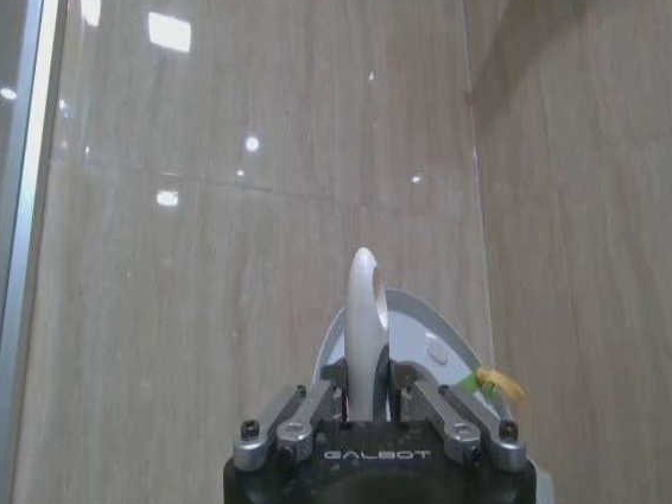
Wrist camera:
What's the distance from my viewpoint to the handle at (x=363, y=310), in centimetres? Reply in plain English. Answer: The handle at (x=363, y=310) has a depth from the camera of 19.6 centimetres.
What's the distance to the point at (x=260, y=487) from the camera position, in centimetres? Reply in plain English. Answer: From the viewpoint of this photo, the point at (x=260, y=487) is 13.2 centimetres away.
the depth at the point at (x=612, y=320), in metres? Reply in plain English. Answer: Seen from the camera, the point at (x=612, y=320) lies at a depth of 0.794 metres.
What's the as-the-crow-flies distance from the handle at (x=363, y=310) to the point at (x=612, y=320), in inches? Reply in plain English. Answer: Between the handle at (x=363, y=310) and the point at (x=612, y=320), the distance is 32.9 inches.
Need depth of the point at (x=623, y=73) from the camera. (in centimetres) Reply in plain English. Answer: The distance between the lens and the point at (x=623, y=73) is 79.2 centimetres.
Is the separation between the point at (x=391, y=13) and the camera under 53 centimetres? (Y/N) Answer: N.
